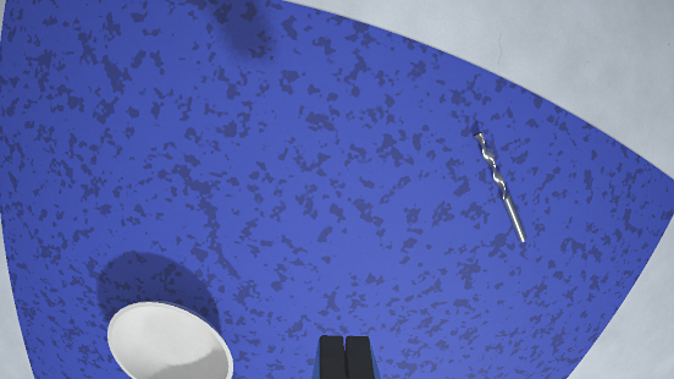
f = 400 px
Q1. Relative to my fingertips, how far to the side is the drill bit at x=502, y=186?
A. left by 9 centimeters
B. right by 9 centimeters
A1. B

Q2. What's the remaining forward stroke to the drill bit at x=502, y=186?
A. 8 centimeters
B. 16 centimeters
A2. A

Q3. Does the bowl at x=170, y=350 appear on the left or right relative to the tool tip?
A. right
B. left
A3. B

